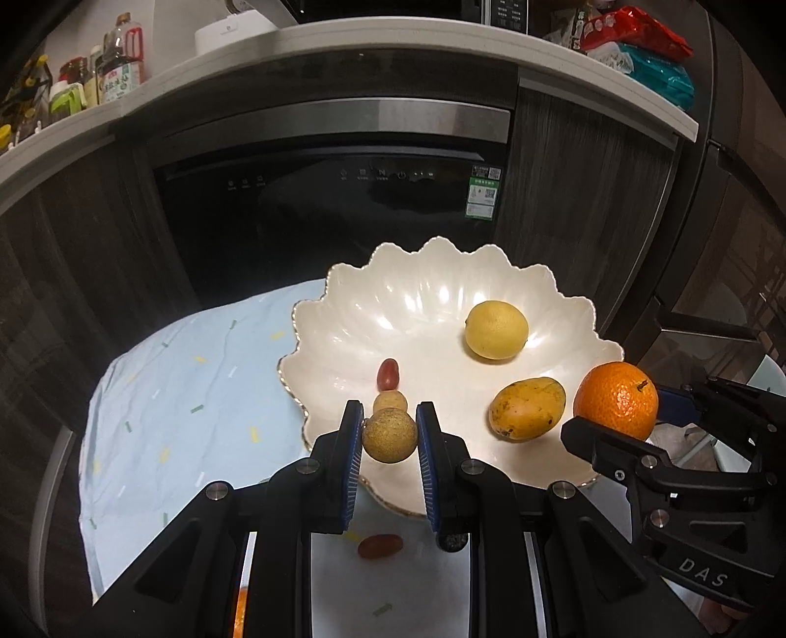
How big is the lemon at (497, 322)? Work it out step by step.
Physical span: about 5.4 cm
Edge pixels: (492, 360), (500, 301)
Apparent span = sqrt((500 - 492)^2 + (360 - 301)^2) = 60 px
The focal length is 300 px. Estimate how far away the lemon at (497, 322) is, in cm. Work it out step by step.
Distance from the camera = focal length * physical span / apparent span = 300 * 5.4 / 60 = 27.0 cm
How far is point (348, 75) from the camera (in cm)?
28.2
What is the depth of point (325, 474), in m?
0.08
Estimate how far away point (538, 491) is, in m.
0.07
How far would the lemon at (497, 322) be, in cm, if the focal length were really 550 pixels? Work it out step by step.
Distance from the camera = focal length * physical span / apparent span = 550 * 5.4 / 60 = 49.5 cm
